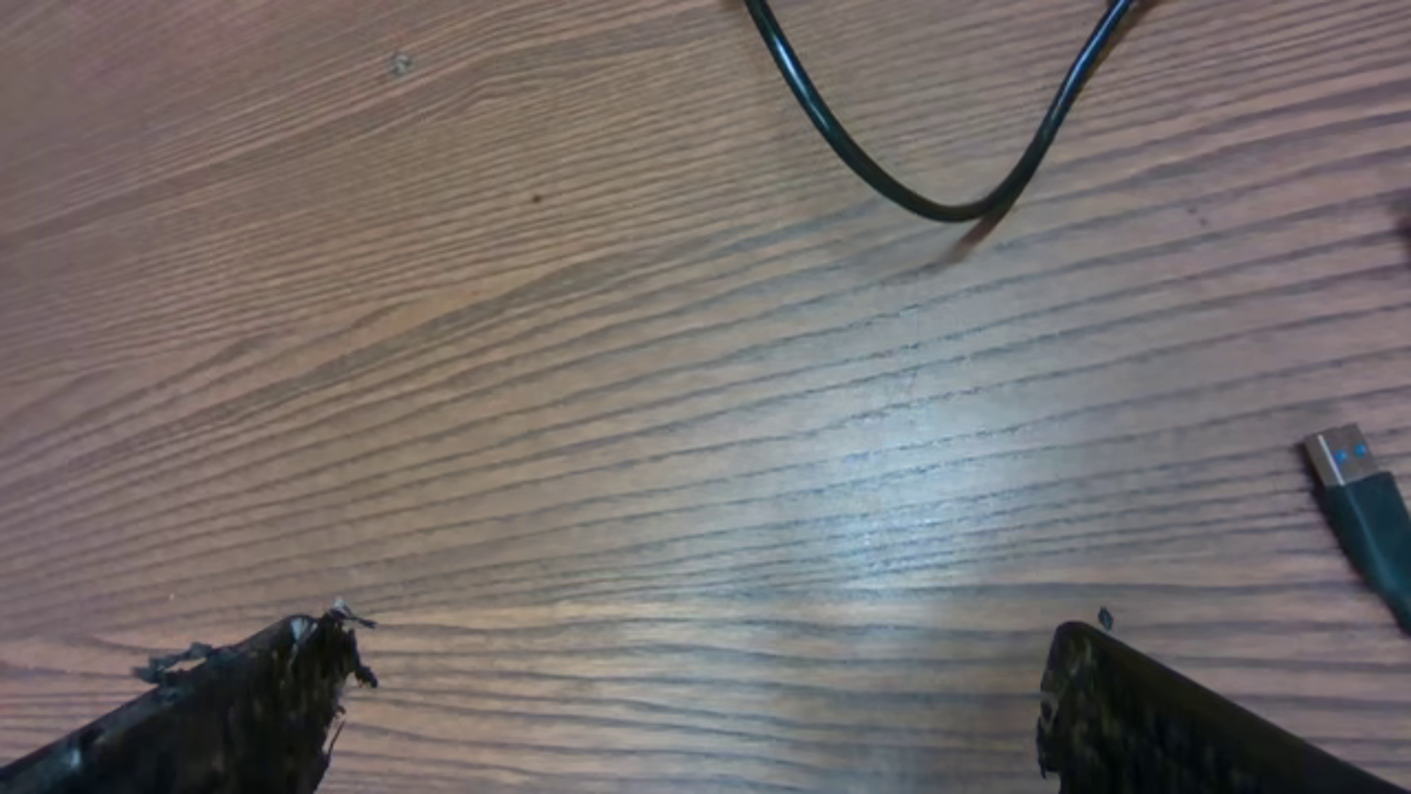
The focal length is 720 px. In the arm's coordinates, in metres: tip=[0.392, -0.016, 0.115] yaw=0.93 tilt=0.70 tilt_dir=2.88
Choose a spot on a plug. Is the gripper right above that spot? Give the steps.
Plug: at (1345, 462)
Spot straight below the gripper: (824, 598)
Gap right in the picture ~ 0.127 m
Gap up in the picture ~ 0.036 m
Picture right, in the arm's axes = (cos(yaw), sin(yaw)) = (cos(0.93), sin(0.93)) = (0.598, 0.802)
Picture up, in the arm's axes = (-sin(yaw), cos(yaw)) = (-0.802, 0.598)
Move = gap right * picture right + gap up * picture up = 0.127 * (0.598, 0.802) + 0.036 * (-0.802, 0.598) = (0.047, 0.123) m
Goal = tip + move = (0.392, -0.016) + (0.047, 0.123) = (0.439, 0.107) m
Distance to move = sqrt(0.047**2 + 0.123**2) = 0.132 m
Lined up (within 0.02 m)? 0.132 >= 0.02, so no
